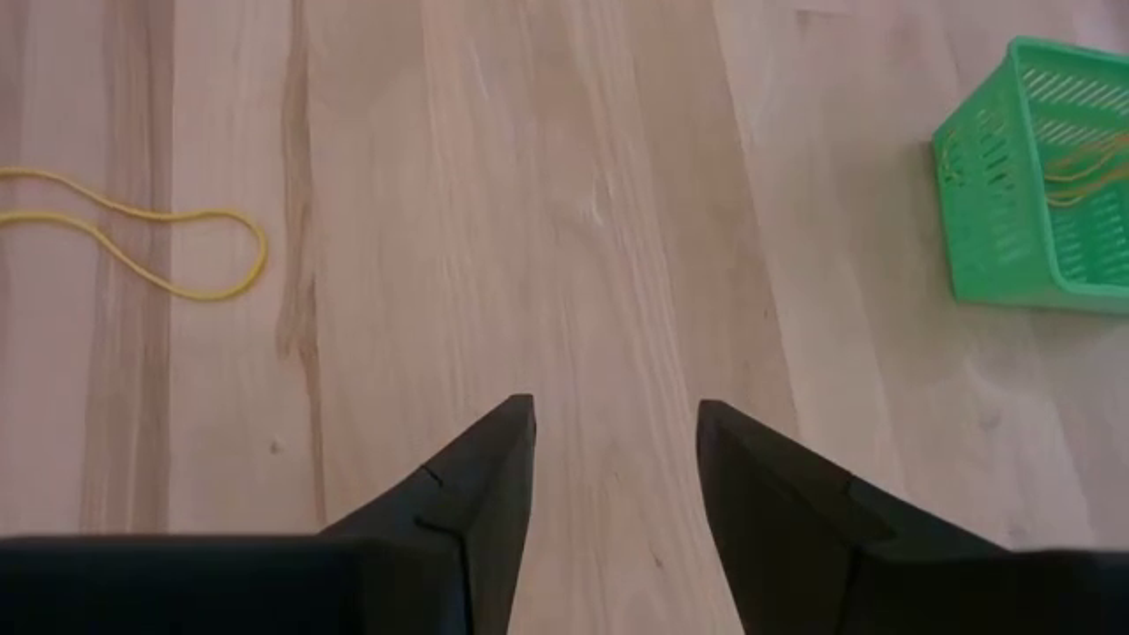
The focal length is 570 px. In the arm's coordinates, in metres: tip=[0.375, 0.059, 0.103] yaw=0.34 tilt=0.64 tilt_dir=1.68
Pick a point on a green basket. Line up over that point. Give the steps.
Green basket: at (1036, 254)
Spot straight below the gripper: (546, 445)
Offset right in the picture ≈ 0.189 m
Offset up in the picture ≈ 0.072 m
Picture right, in the arm's axes = (cos(yaw), sin(yaw)) = (cos(0.34), sin(0.34)) = (0.943, 0.333)
Picture up, in the arm's axes = (-sin(yaw), cos(yaw)) = (-0.333, 0.943)
Move = offset right × picture right + offset up × picture up = 0.189 × (0.943, 0.333) + 0.072 × (-0.333, 0.943) = (0.154, 0.131) m
Goal = tip + move = (0.375, 0.059) + (0.154, 0.131) = (0.529, 0.190) m
Length of the move = √(0.154² + 0.131²) = 0.202 m
Already lined up (within 0.02 m)? 0.202 ≥ 0.02, so no
